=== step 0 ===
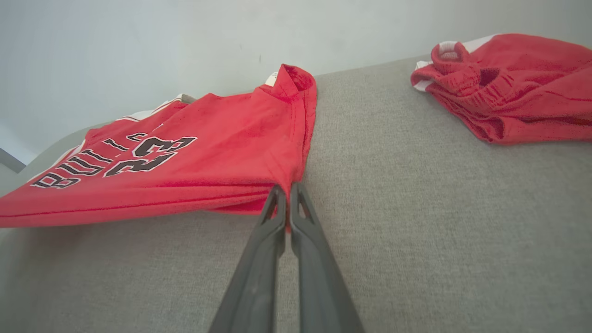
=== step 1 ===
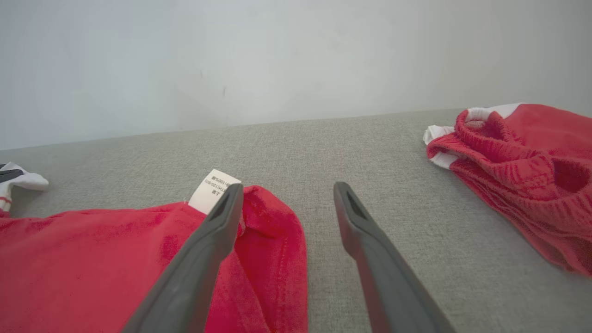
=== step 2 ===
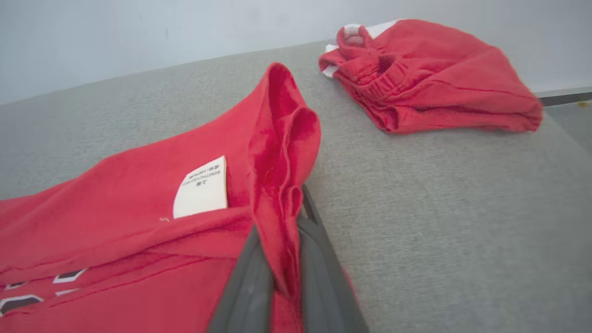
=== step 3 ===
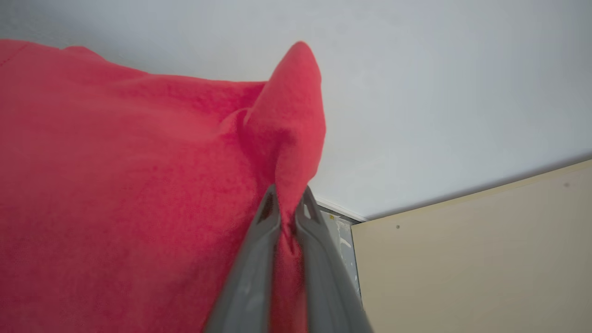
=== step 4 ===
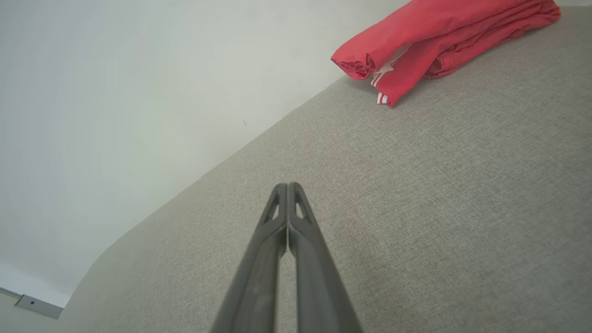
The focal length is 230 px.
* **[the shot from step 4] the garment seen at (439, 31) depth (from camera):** 216 millimetres
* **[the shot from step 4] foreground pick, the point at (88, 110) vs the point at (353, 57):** The point at (353, 57)
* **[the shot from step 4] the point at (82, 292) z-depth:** 461 millimetres
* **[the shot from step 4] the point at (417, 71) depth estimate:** 233 millimetres
